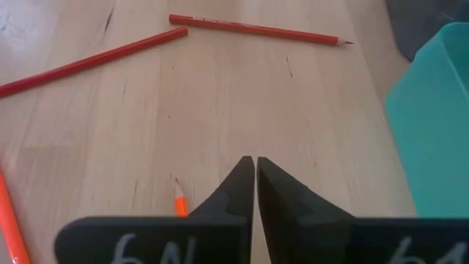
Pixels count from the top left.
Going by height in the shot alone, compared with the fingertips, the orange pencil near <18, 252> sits lower.
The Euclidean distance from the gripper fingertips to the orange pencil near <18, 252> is 0.156 metres.
